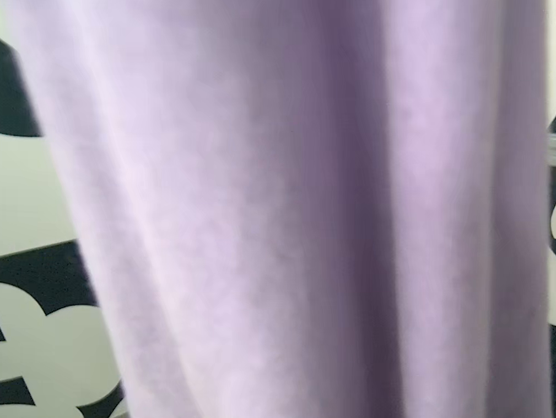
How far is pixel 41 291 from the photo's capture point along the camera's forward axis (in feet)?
2.220

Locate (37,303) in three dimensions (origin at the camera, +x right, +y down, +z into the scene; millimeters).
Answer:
(-379, 150, 677)

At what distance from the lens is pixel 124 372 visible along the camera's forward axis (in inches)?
3.50

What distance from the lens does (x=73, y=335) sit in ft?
2.314

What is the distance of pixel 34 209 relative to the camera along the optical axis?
25.68 inches

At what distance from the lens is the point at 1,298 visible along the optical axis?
0.658 m

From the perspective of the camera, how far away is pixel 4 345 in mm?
672

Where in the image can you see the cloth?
(302, 207)

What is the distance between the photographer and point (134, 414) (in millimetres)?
90

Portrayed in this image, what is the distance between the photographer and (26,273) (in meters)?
0.664
